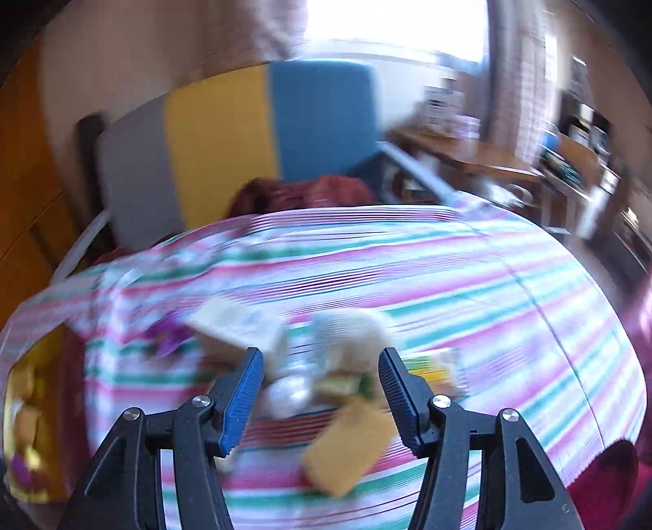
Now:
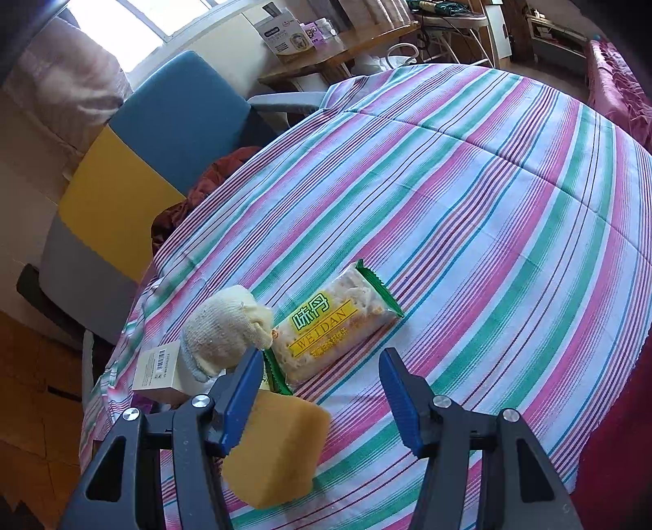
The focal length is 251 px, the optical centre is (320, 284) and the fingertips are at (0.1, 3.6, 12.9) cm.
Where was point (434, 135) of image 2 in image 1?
[520, 290]
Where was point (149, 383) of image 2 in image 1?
[223, 331]
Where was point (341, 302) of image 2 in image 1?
[438, 368]
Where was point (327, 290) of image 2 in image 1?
[430, 355]
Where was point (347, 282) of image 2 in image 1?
[444, 358]
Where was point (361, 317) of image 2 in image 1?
[445, 384]
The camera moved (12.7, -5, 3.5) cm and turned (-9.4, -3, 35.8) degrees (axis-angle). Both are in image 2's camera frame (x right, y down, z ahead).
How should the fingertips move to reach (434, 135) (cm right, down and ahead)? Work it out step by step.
Same point in image 1: (520, 290)
Lens distortion: too large to triangulate
Depth ≈ 23.1 cm
Right of the camera ≈ 13.2 cm
Down from the camera ≈ -17.2 cm
Offset = (right, down, depth) − fingertips = (13.2, -17.2, 23.1) − (0.1, 3.6, 12.9) = (13.1, -20.8, 10.2) cm
Between the fingers? no
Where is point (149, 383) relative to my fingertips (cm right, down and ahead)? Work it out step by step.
Same point in image 1: (223, 331)
Lens distortion: too large to triangulate
Depth ≈ 19.8 cm
Right of the camera ≈ -17.5 cm
Down from the camera ≈ 10.1 cm
Offset = (right, down, depth) − fingertips = (-17.5, 10.1, 19.8) − (0.1, 3.6, 12.9) = (-17.6, 6.5, 6.9) cm
Between the fingers? no
